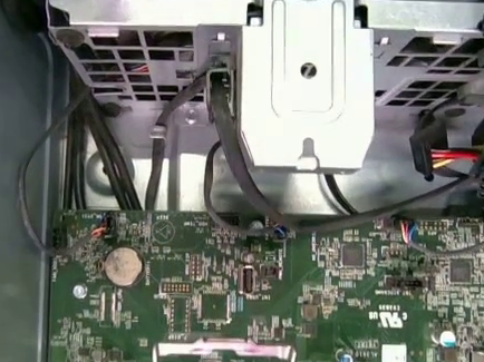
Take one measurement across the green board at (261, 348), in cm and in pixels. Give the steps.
True size ≈ 22.5 cm
Edges: (49, 339), (469, 358)
Apparent size = √((469 - 49)² + (358 - 339)²) = 420 px
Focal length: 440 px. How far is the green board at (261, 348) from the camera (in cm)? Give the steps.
Depth = focal length · true size / apparent size = 440 · 22.5 / 420 = 23.6 cm
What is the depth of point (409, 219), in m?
0.222
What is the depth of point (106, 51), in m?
0.188
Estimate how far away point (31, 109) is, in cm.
21.3
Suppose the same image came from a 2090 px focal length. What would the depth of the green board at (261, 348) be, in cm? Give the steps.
Depth = focal length · true size / apparent size = 2090 · 22.5 / 420 = 112.0 cm
